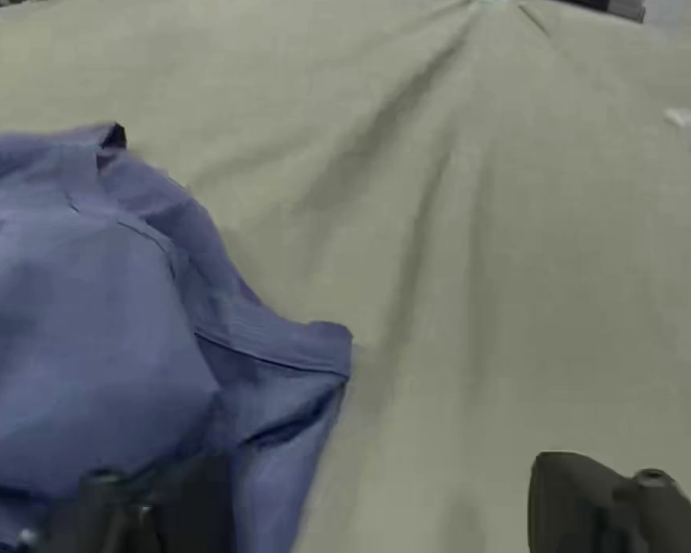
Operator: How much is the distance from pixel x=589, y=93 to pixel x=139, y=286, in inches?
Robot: 15.5
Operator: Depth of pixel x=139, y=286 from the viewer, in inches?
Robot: 5.2
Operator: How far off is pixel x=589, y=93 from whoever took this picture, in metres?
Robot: 0.348
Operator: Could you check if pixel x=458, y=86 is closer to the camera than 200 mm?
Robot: No
